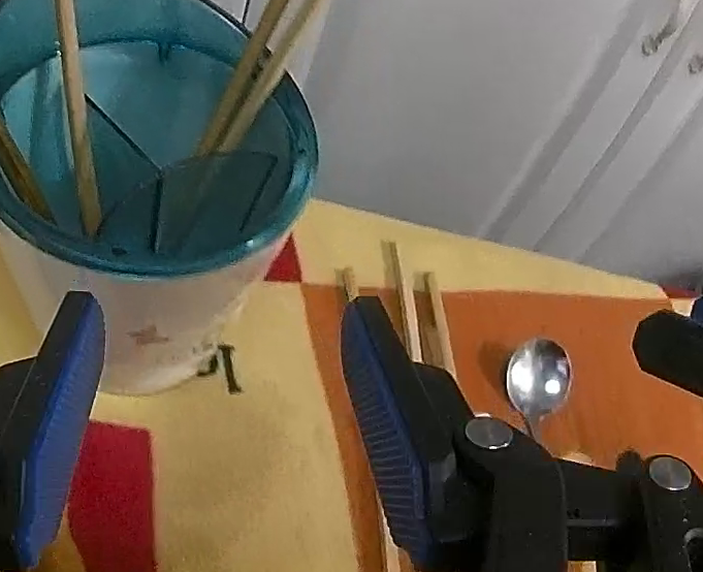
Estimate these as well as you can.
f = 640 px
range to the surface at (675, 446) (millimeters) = 342
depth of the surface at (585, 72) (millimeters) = 615
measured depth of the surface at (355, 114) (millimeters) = 655
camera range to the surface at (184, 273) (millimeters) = 177
